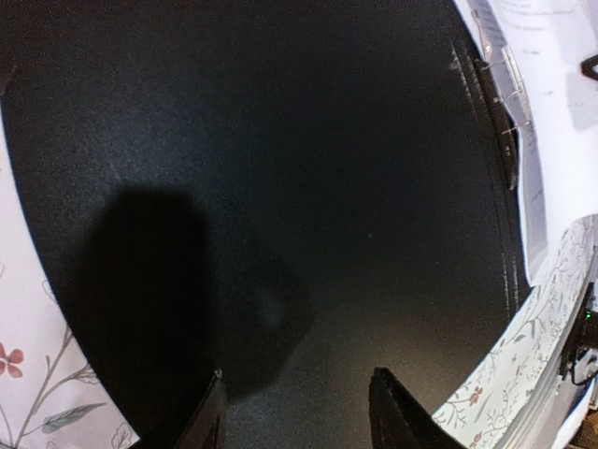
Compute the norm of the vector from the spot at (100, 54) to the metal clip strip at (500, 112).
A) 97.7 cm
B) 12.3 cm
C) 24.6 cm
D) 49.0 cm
C
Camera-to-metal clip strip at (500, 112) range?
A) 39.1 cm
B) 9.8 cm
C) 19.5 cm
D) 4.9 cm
C
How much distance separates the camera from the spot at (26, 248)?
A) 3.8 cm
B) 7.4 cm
B
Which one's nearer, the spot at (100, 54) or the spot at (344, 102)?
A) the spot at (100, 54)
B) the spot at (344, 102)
A
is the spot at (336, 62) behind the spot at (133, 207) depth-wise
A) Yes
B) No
A
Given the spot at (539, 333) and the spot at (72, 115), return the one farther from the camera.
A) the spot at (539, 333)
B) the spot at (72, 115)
A
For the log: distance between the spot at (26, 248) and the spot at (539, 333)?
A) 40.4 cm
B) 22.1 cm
A
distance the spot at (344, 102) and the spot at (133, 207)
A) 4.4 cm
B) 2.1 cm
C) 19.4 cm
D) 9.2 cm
D
